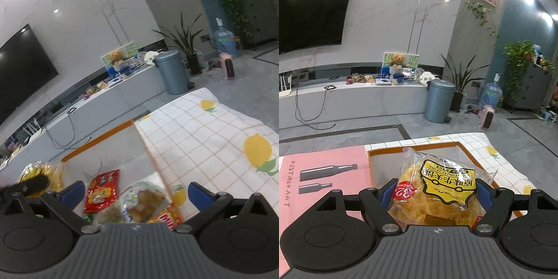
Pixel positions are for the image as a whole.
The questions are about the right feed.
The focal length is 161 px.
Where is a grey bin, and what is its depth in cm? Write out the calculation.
Position in the image: (439, 101)
Opposite edges: (435, 122), (442, 79)
Size in the image = sqrt((442 - 435)^2 + (122 - 79)^2) = 44 px
Real size: about 42.6 cm
Distance = focal length * real size / size in the image = 161 * 42.6 / 44 = 155.9 cm
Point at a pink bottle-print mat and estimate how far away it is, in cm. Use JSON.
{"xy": [319, 171], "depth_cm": 32.3}
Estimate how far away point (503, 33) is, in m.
1.78
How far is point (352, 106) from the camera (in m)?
1.24
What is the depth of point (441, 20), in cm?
135.8
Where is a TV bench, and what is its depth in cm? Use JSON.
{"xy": [352, 96], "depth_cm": 119.2}
